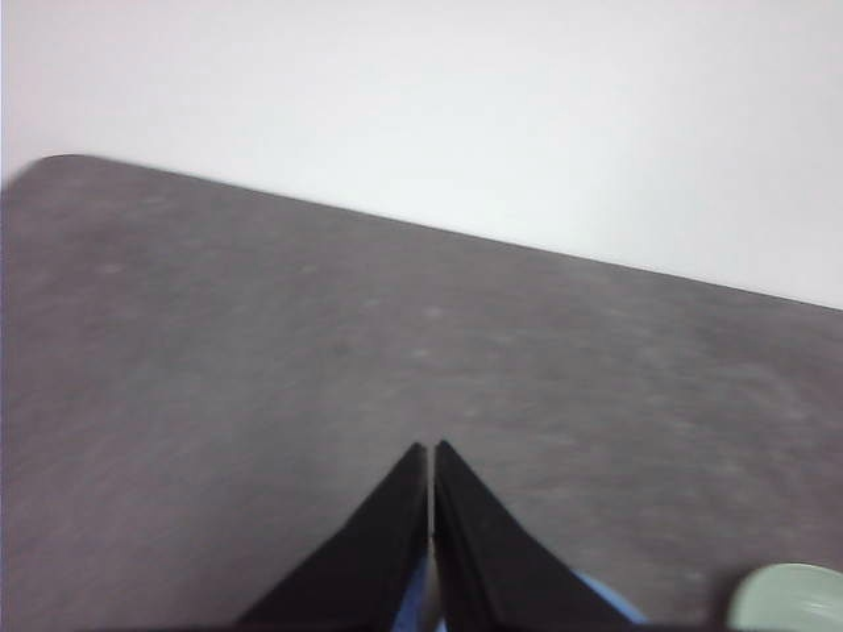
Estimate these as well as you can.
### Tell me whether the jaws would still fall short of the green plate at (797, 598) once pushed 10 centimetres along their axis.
yes

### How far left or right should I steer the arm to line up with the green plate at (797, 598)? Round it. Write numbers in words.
twenty-six centimetres right

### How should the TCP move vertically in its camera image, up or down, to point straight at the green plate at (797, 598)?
down

